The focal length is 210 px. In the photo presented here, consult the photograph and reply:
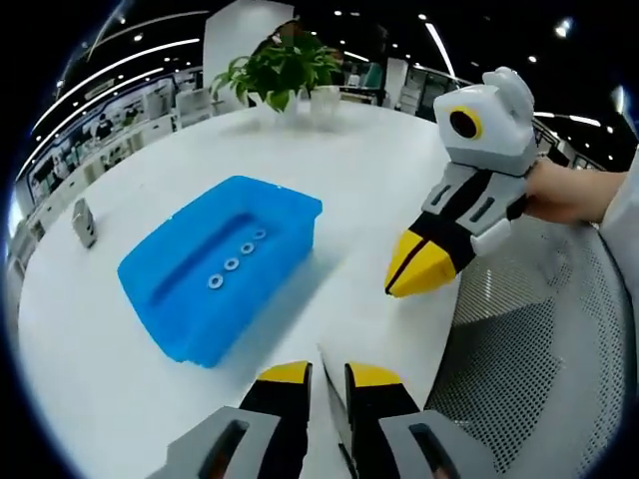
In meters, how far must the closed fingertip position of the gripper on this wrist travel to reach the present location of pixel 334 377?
0.033

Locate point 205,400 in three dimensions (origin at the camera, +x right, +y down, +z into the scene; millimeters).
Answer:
(-92, 103, 108)

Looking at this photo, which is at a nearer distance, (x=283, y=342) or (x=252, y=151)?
(x=283, y=342)

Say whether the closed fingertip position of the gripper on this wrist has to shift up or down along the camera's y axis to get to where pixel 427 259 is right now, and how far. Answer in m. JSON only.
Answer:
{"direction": "up", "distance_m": 0.059}

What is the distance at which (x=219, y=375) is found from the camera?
12.4cm

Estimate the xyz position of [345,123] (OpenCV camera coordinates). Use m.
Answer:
(0.054, -0.494, 0.638)

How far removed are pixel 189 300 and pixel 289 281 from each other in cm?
9.7

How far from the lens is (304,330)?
6.22 inches

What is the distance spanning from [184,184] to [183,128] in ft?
8.200

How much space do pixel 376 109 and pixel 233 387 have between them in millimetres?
1538

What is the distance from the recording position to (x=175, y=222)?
6.23 inches

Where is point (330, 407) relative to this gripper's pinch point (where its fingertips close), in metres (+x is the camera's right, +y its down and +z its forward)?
(-0.003, 0.044, 0.005)

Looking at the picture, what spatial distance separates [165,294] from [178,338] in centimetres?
5.4

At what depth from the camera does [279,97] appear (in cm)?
44.2

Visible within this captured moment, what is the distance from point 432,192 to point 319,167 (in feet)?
0.808

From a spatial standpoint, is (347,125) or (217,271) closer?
(217,271)

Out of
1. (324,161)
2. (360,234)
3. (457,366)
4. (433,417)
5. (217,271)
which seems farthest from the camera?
(324,161)

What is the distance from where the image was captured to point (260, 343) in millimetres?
147

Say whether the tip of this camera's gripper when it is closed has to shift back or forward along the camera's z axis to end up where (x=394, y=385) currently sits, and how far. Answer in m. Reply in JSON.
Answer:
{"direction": "back", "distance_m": 0.040}

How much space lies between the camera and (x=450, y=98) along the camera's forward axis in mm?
96

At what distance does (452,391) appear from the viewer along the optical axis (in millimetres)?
126

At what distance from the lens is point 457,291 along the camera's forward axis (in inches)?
7.69

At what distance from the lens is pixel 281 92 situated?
1.417ft

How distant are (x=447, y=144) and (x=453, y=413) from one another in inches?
8.61

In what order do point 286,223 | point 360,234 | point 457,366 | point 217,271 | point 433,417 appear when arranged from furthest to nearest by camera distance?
point 360,234 → point 286,223 → point 217,271 → point 457,366 → point 433,417

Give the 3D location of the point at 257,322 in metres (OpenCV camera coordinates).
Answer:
(-0.060, 0.050, 0.158)

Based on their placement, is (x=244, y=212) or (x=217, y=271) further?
(x=244, y=212)
